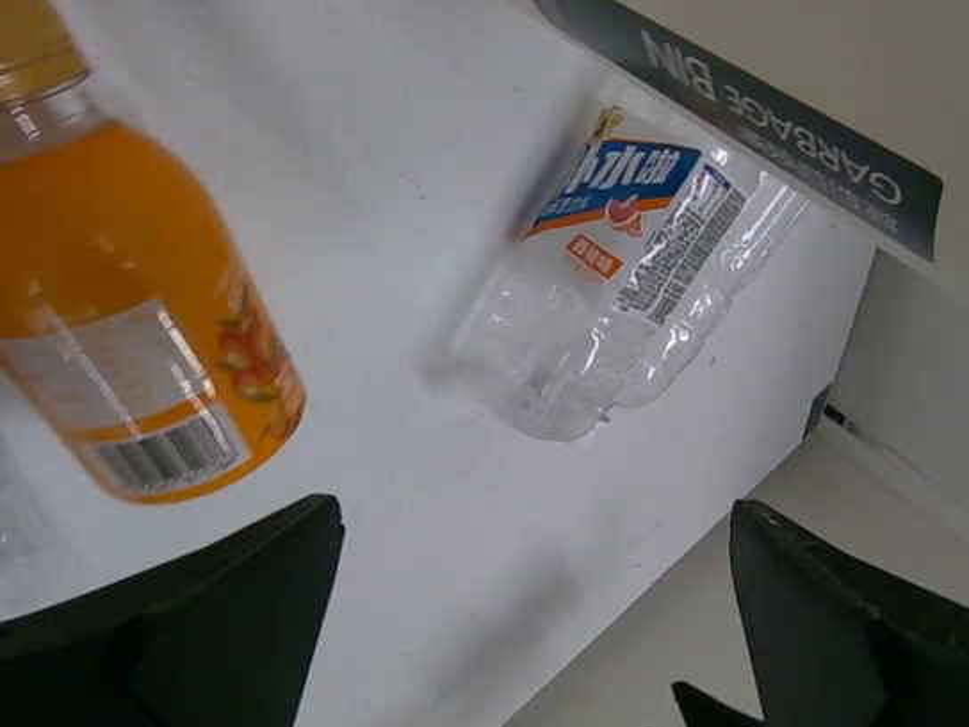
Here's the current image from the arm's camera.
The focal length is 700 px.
sideways alignment to the satin gold ribbed cap located at column 41, row 57: Left by 3.9 in.
tool tip to the orange bottle located at column 139, row 339: 3.9 in.
the satin gold ribbed cap located at column 41, row 57 forward offset from the jaw tips along the tool axis: 2.5 in.
